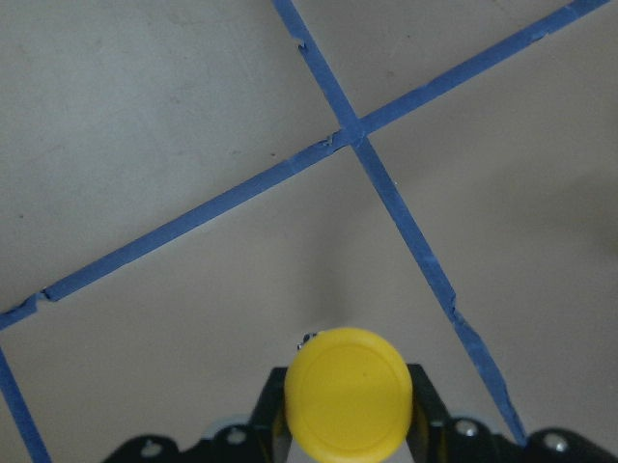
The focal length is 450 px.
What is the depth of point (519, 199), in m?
0.242
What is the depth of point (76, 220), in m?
0.260
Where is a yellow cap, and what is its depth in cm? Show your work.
Location: (349, 381)
Edges: (285, 395), (411, 395)
Span in pixels = 411 − 285 = 126 px
Actual span ≈ 4.0 cm
Depth = focal length × actual span / span in pixels = 450 × 4.0 / 126 = 14.3 cm
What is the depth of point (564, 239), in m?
0.238
